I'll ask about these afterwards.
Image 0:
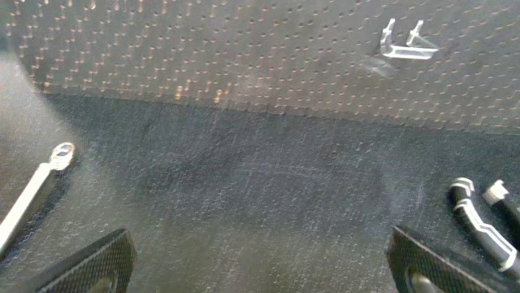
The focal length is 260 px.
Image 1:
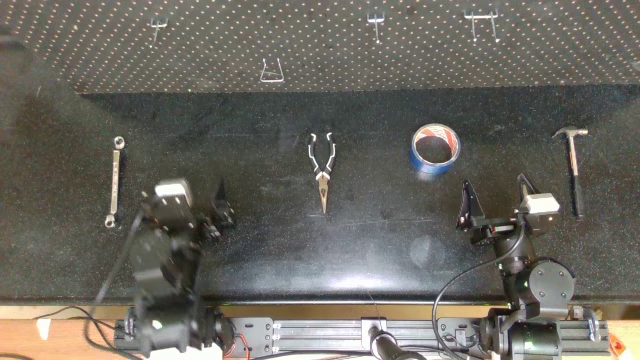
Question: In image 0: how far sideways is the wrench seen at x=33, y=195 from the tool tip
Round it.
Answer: Left by 21 centimetres

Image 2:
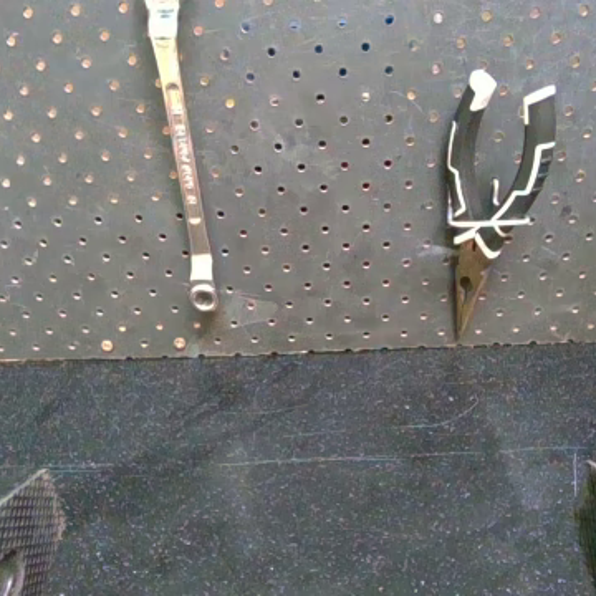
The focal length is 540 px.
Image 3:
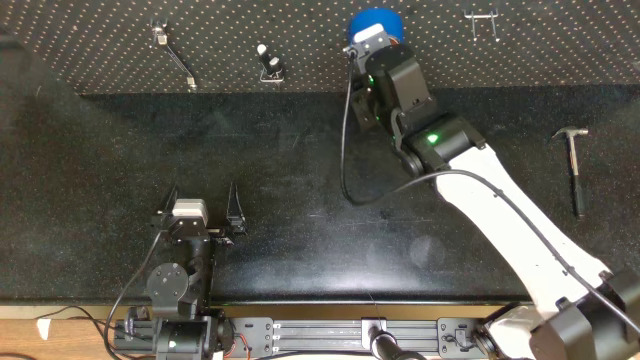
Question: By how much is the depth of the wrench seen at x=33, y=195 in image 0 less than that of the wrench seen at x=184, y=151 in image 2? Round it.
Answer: 7 centimetres

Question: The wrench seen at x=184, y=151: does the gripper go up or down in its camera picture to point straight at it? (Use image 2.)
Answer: Up

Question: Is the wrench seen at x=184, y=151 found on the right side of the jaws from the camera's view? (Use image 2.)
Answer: No

